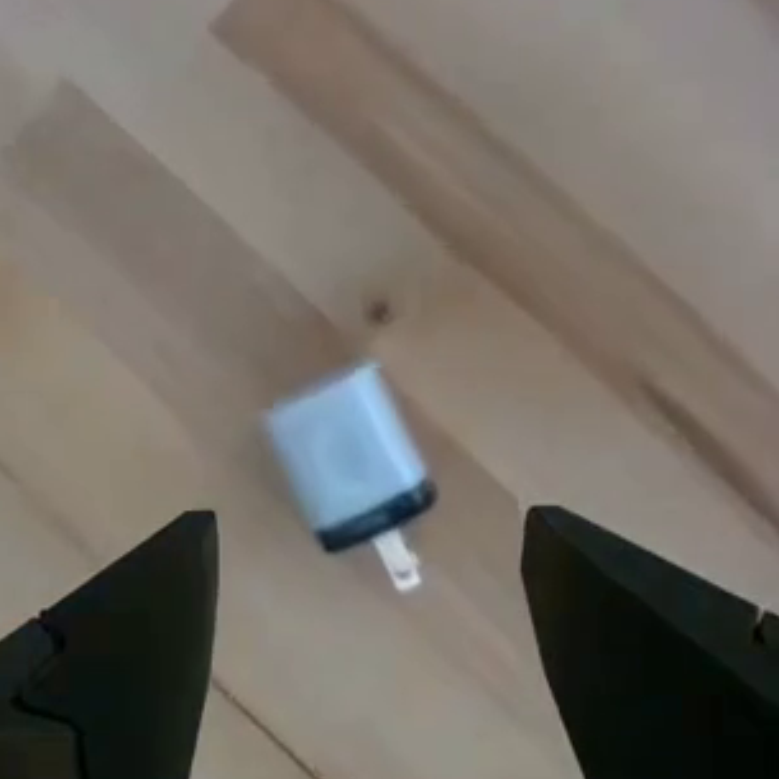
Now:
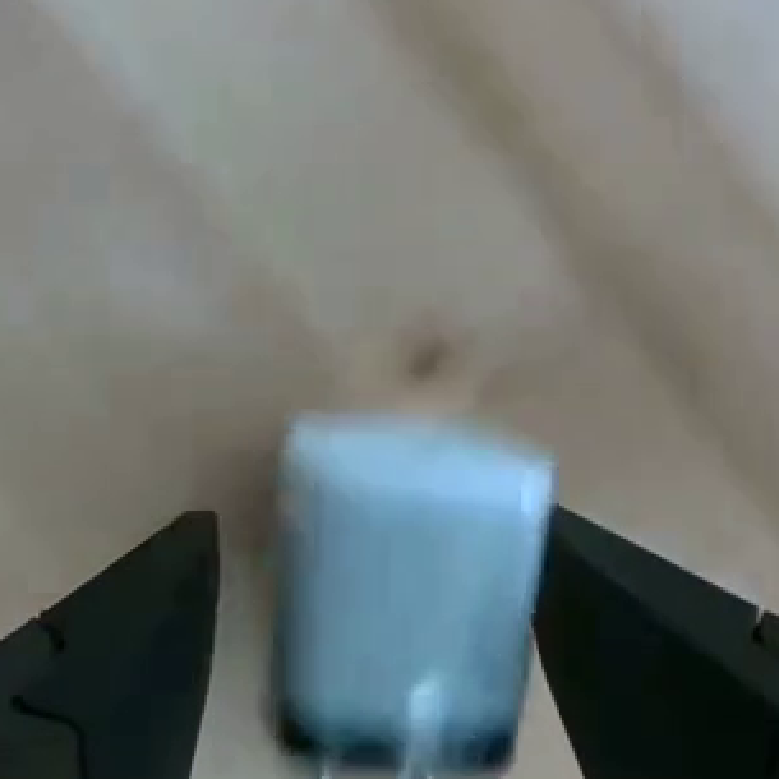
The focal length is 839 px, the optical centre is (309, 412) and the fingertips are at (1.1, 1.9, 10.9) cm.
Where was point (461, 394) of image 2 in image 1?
[402, 328]
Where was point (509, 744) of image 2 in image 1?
[433, 492]
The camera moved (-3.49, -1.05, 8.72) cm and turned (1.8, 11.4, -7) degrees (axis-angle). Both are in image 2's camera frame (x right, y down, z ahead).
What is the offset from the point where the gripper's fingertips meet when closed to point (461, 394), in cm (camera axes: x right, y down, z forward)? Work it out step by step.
In image 1: (402, 328)
Lens distortion: small
Without the rotation = (402, 328) rotated by (-1.8, -11.4, 7) degrees = (243, 356)
Disparity in x = 243 − 461 = -218 px
Pixels from centre = 243 − 309 = -66 px
Depth = (focal length × move right − pixels from centre × move ahead) ÷ disparity = (839 × (-3.49) − (-66) × 8.72) ÷ (-218) = (-2928.11 − (-575.52)) ÷ (-218) = -2352.59 ÷ (-218) = 10.8 cm
Right of the camera = (x − centre x) × depth ÷ focal length = (461 − 309) × 10.8 ÷ 839 = 2.0 cm
Down from the camera = (y − centre y) × depth ÷ focal length = (394 − 412) × 10.8 ÷ 839 = -0.2 cm
From the fingertips = (right, down, depth) − fingertips = (2.0, -0.2, 10.8) − (1.1, 1.9, 10.9) = (0.9, -2.1, -0.1) cm
Between the fingers? no
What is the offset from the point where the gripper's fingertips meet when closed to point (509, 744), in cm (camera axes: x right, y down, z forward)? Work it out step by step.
In image 1: (433, 492)
Lens distortion: small
Without the rotation = (433, 492) rotated by (-1.8, -11.4, 7) degrees = (253, 522)
Disparity in x = 253 − 509 = -256 px
Pixels from centre = 253 − 309 = -56 px
Depth = (focal length × move right − pixels from centre × move ahead) ÷ disparity = (839 × (-3.49) − (-56) × 8.72) ÷ (-256) = (-2928.11 − (-488.32)) ÷ (-256) = -2439.79 ÷ (-256) = 9.5 cm
Right of the camera = (x − centre x) × depth ÷ focal length = (509 − 309) × 9.5 ÷ 839 = 2.3 cm
Down from the camera = (y − centre y) × depth ÷ focal length = (744 − 412) × 9.5 ÷ 839 = 3.8 cm
From the fingertips = (right, down, depth) − fingertips = (2.3, 3.8, 9.5) − (1.1, 1.9, 10.9) = (1.2, 1.9, -1.4) cm
Between the fingers? maybe
